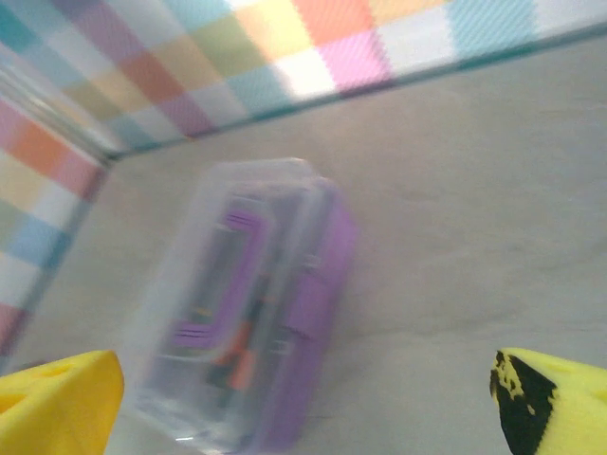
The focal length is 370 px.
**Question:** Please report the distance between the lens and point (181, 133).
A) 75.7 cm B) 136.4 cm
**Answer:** A

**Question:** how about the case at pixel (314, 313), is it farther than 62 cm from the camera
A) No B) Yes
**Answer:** A

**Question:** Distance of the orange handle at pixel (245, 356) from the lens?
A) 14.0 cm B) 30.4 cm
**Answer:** B

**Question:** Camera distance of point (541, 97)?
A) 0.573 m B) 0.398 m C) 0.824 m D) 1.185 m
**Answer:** B

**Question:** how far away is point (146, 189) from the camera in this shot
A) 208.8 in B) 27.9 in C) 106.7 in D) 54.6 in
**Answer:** B

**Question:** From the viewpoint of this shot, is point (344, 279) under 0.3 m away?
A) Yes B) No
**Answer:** B

